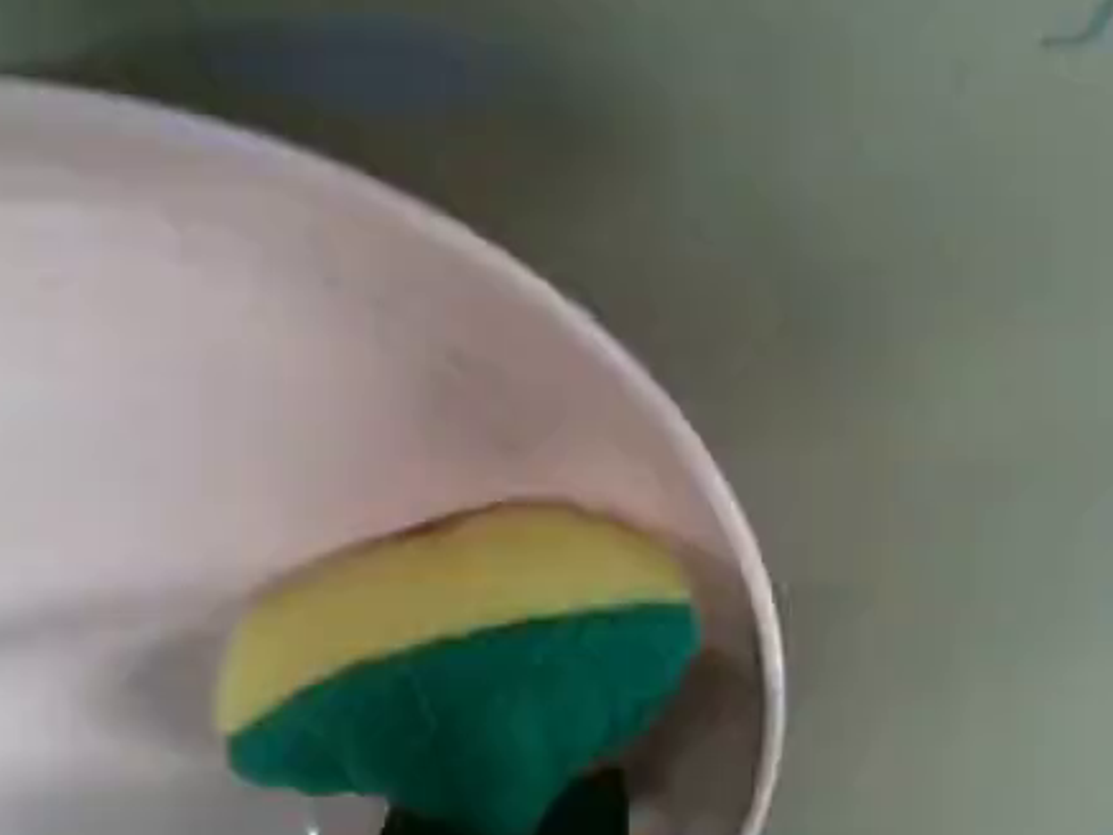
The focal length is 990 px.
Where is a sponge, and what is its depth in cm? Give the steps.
Pixel: (480, 670)
Endpoints: (266, 596), (648, 721)
Size in pixels = √((648 - 266)² + (721 - 596)²) = 402 px
Physical size ≈ 6.0 cm
Depth = focal length · physical size / size in pixels = 990 · 6.0 / 402 = 14.8 cm
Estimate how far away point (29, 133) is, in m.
0.098
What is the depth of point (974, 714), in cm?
19.4
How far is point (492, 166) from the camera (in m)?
0.128
